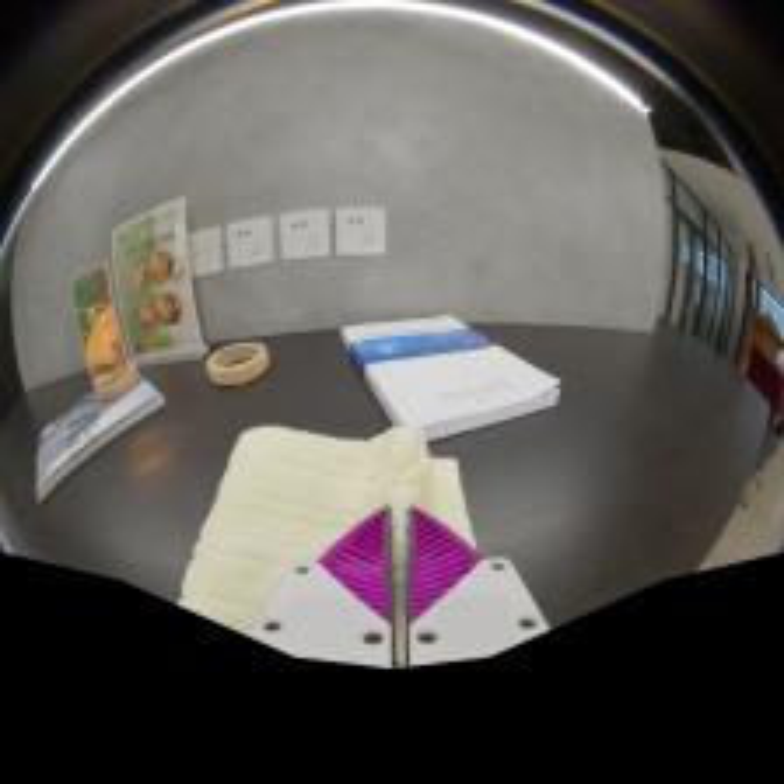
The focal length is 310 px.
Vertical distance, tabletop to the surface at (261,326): 25 mm.
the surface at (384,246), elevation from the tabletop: 159 mm.
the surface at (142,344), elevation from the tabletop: 43 mm.
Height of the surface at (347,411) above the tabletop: 0 mm.
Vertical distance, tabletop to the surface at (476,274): 108 mm.
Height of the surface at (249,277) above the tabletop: 124 mm.
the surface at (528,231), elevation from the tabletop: 212 mm.
